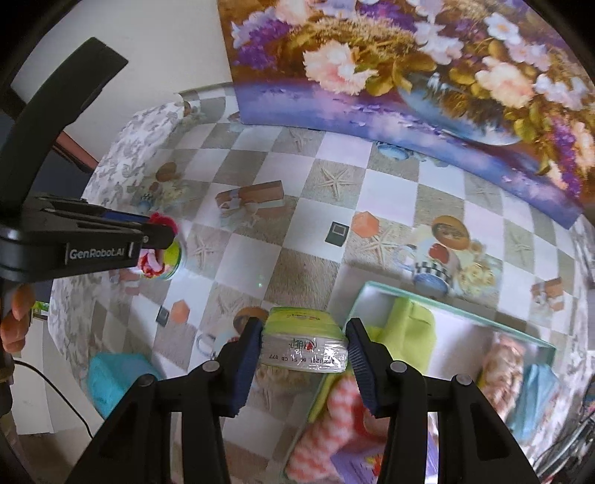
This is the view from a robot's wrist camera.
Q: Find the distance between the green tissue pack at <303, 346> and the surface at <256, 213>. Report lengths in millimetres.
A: My estimate is 197 millimetres.
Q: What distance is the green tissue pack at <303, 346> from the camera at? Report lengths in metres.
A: 0.108 metres or so.
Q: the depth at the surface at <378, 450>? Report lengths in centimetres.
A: It's roughly 14.0 centimetres from the lens.
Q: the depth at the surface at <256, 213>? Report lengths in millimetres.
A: Approximately 268 millimetres.
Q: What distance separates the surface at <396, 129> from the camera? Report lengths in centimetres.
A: That's 23.8 centimetres.
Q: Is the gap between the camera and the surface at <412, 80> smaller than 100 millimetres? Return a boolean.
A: False
